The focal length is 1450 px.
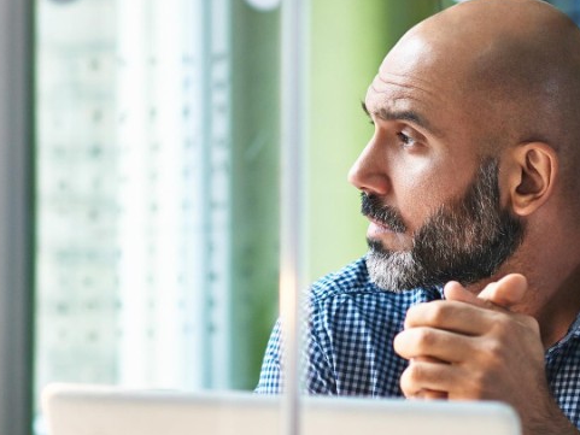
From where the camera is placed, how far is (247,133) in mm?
3030

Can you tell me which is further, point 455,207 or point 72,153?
point 72,153

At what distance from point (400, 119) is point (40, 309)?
3.73 feet

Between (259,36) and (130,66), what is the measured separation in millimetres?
279

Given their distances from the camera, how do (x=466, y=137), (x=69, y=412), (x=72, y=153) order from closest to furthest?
(x=69, y=412)
(x=466, y=137)
(x=72, y=153)

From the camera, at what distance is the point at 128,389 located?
107cm

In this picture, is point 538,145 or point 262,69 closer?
point 538,145

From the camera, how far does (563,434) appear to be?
1393 millimetres

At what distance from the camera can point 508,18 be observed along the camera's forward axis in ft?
5.93

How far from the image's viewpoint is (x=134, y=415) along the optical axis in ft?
3.44

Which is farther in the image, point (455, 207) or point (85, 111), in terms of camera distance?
point (85, 111)

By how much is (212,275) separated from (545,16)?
136 cm

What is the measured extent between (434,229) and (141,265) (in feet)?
4.17

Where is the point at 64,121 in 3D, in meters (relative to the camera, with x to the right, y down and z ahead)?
(-0.45, -0.19, 2.90)

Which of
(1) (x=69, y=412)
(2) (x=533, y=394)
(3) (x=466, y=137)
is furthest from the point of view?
(3) (x=466, y=137)

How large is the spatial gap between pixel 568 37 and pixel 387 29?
122 centimetres

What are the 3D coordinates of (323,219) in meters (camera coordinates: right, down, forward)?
(0.07, 0.00, 2.97)

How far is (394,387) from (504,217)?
252 mm

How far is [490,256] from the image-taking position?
183 cm

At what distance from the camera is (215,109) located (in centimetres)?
301

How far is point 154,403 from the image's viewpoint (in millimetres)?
1050

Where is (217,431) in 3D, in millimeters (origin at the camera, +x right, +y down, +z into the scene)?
(-52, 153, 1033)

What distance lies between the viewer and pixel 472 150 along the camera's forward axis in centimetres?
180
